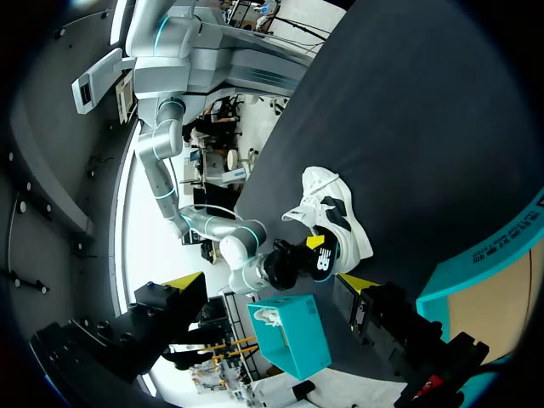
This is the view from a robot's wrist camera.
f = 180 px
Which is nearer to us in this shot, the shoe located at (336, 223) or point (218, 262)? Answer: The shoe located at (336, 223)
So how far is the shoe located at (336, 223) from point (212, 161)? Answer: 3.55 m
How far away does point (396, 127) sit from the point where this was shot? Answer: 0.27 m
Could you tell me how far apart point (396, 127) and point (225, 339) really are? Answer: 3.12 m
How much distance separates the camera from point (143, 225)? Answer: 2.91 m
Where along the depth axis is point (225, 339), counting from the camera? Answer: 2.22 m
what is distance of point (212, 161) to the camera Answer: 3.48 m
